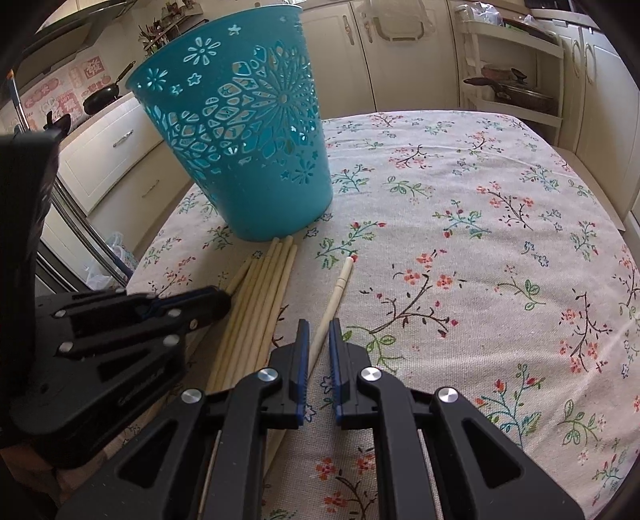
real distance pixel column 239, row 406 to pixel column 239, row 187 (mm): 129
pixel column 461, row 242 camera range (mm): 143
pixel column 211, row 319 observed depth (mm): 138
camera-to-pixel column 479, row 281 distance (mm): 123
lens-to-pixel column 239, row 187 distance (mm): 146
